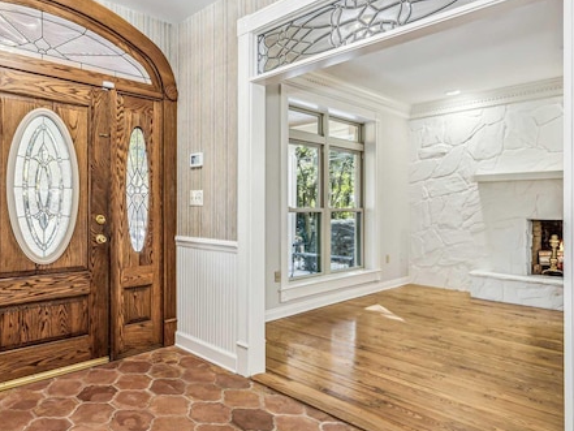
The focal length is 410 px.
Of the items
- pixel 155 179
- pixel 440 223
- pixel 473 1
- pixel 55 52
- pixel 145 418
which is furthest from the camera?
pixel 440 223

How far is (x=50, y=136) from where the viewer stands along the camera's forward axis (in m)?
2.75

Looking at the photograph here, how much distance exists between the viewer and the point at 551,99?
17.4ft

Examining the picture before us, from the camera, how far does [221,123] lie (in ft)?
10.2

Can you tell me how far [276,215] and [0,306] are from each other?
2.60 meters

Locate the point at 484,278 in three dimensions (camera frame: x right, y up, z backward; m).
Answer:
(2.46, -0.77, -5.52)

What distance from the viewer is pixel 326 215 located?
17.0 feet

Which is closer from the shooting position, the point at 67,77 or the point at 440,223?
the point at 67,77

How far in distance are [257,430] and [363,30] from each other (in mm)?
2251

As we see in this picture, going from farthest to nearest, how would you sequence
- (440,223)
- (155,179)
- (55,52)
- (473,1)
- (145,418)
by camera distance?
1. (440,223)
2. (155,179)
3. (55,52)
4. (145,418)
5. (473,1)

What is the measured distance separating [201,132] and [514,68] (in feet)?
12.0

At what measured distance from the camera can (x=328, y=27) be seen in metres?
2.48

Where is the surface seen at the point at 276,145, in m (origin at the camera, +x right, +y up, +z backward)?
(-0.12, 0.75, -4.34)

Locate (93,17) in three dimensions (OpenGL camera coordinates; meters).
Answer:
(-1.48, 1.51, -2.94)

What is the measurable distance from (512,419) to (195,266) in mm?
2284

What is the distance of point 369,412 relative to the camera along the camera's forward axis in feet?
8.21

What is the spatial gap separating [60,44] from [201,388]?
2.61 m

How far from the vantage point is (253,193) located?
292 cm

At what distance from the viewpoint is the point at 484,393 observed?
2.83m

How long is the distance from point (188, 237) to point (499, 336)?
297 centimetres

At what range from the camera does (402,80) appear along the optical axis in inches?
200

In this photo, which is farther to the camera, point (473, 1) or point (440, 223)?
point (440, 223)

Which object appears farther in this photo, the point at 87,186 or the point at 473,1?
the point at 87,186
